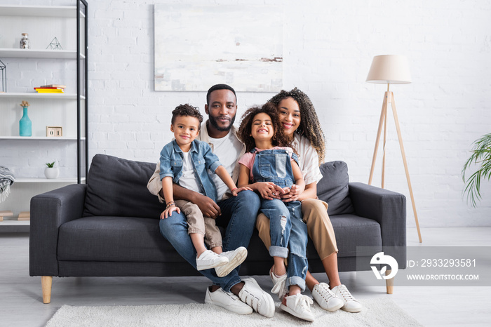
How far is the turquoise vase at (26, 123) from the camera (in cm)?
344.1
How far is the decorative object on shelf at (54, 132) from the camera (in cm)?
350.6
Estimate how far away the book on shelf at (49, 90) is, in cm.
338.9
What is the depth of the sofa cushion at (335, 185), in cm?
243.9
